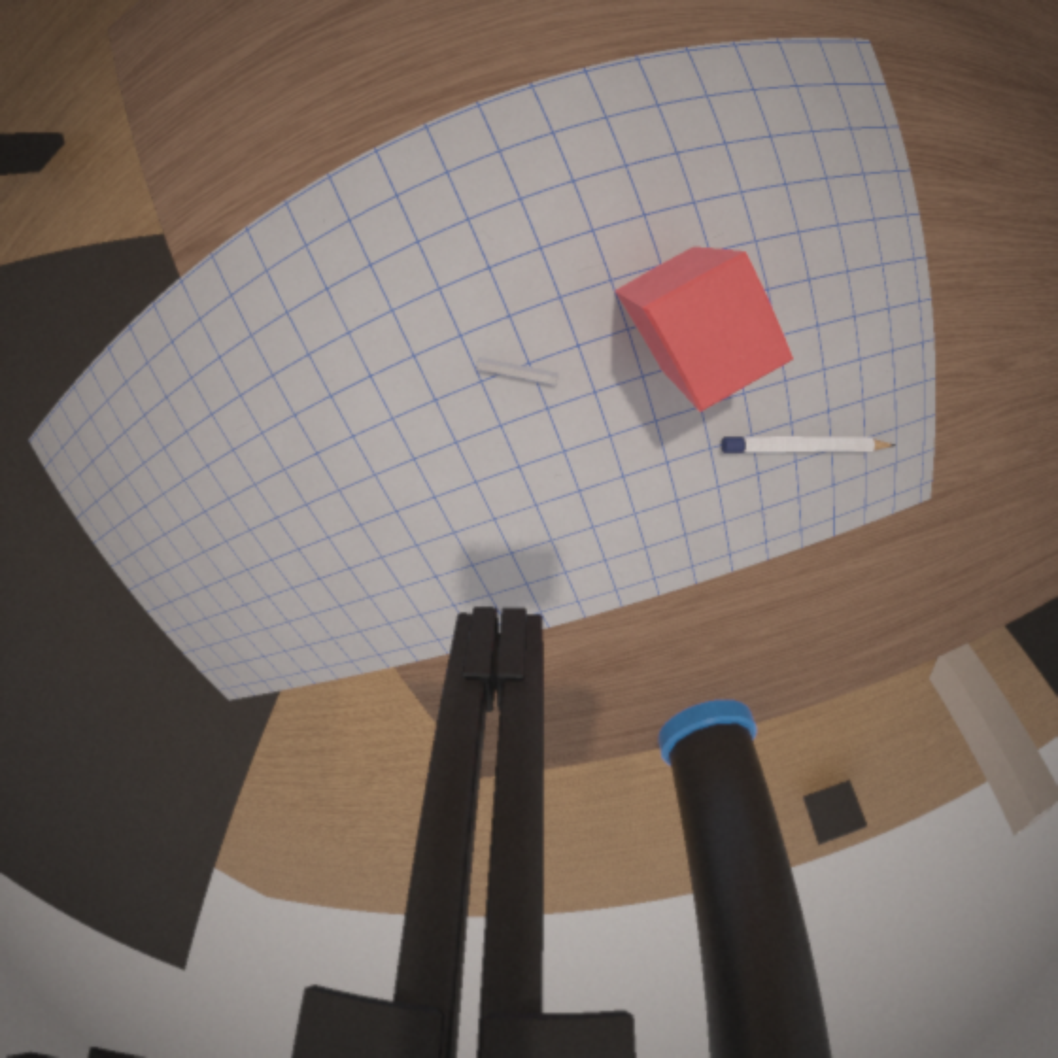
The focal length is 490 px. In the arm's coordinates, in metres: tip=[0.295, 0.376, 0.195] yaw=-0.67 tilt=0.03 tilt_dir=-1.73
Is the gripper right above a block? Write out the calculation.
Block: at (707, 324)
Where the gripper would land: (517, 400)
Offset right in the image ≈ 0.072 m
Offset up in the image ≈ 0.054 m
Image right, in the arm's axes = (cos(yaw), sin(yaw)) = (cos(-0.67), sin(-0.67)) = (0.784, -0.621)
Image up, in the arm's axes = (-sin(yaw), cos(yaw)) = (0.621, 0.784)
Move = offset right · image right + offset up · image up = 0.072 · (0.784, -0.621) + 0.054 · (0.621, 0.784) = (0.090, -0.002) m
New position = tip + move = (0.295, 0.376) + (0.090, -0.002) = (0.385, 0.374) m
Distance to move = √(0.090² + (-0.002)²) = 0.090 m
Lined up (within 0.02 m)? 0.090 ≥ 0.02, so no
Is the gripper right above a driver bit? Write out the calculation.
Driver bit: at (516, 371)
Where the gripper would land: (517, 400)
Offset right in the image ≈ 0.000 m
Offset up in the image ≈ 0.018 m
Image right, in the arm's axes = (cos(yaw), sin(yaw)) = (cos(-0.67), sin(-0.67)) = (0.784, -0.621)
Image up, in the arm's axes = (-sin(yaw), cos(yaw)) = (0.621, 0.784)
Move = offset right · image right + offset up · image up = 0.000 · (0.784, -0.621) + 0.018 · (0.621, 0.784) = (0.011, 0.014) m
New position = tip + move = (0.295, 0.376) + (0.011, 0.014) = (0.306, 0.390) m
Distance to move = √(0.011² + 0.014²) = 0.018 m
Lined up (within 0.02 m)? 0.018 < 0.02, so yes
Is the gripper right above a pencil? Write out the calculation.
Pencil: at (800, 444)
Where the gripper would land: (517, 400)
Offset right in the image ≈ 0.159 m
Offset up in the image ≈ -0.016 m
Image right, in the arm's axes = (cos(yaw), sin(yaw)) = (cos(-0.67), sin(-0.67)) = (0.784, -0.621)
Image up, in the arm's axes = (-sin(yaw), cos(yaw)) = (0.621, 0.784)
Move = offset right · image right + offset up · image up = 0.159 · (0.784, -0.621) + (-0.016) · (0.621, 0.784) = (0.115, -0.111) m
New position = tip + move = (0.295, 0.376) + (0.115, -0.111) = (0.410, 0.265) m
Distance to move = √(0.115² + (-0.111)²) = 0.160 m
Lined up (within 0.02 m)? 0.160 ≥ 0.02, so no
